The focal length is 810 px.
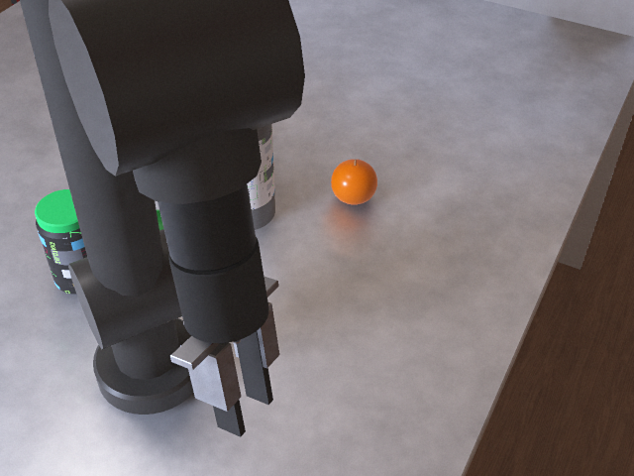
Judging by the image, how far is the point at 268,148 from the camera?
1.097 m

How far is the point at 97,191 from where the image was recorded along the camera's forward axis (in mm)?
729

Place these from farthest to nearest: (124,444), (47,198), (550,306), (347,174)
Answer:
(550,306) → (347,174) → (47,198) → (124,444)

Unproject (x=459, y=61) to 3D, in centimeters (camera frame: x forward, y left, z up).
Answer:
(149.2, -26.1, 32.3)

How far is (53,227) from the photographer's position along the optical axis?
994mm

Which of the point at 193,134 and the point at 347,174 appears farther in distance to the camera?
the point at 347,174

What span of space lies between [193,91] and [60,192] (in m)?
0.680

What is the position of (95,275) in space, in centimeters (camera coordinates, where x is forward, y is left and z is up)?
(83.2, 22.7, -3.8)

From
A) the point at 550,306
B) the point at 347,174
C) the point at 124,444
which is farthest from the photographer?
the point at 550,306

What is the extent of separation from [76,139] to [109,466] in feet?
1.315

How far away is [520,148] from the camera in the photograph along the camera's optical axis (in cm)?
131.1

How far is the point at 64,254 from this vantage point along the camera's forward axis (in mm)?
1022

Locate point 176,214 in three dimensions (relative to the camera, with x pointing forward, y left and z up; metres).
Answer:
(0.475, 0.082, 0.014)

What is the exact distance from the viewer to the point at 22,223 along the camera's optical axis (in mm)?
1180

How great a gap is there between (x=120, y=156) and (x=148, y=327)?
487 mm

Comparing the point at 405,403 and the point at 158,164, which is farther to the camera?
the point at 405,403

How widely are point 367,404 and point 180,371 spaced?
22.3 centimetres

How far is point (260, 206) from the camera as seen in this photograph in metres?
1.147

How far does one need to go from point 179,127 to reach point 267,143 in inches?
26.56

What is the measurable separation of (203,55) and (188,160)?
62 mm

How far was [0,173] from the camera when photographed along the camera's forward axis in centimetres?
126.1

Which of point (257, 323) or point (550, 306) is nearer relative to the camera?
point (257, 323)

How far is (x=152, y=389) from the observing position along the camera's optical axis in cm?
93.4
